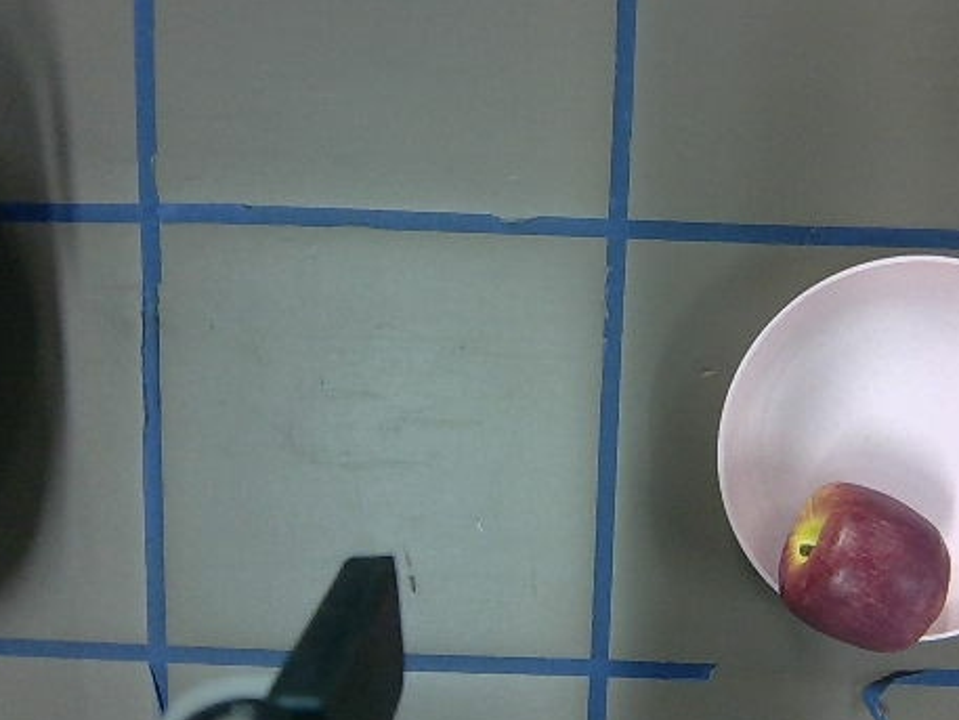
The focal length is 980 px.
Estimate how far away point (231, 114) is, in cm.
49.2
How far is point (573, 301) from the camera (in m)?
0.51
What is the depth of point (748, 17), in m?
0.49
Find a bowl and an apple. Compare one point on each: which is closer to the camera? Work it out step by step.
Bowl: at (924, 378), depth ≈ 50.9 cm
Apple: at (863, 572), depth ≈ 44.8 cm
Depths: 44.8 < 50.9
Answer: apple
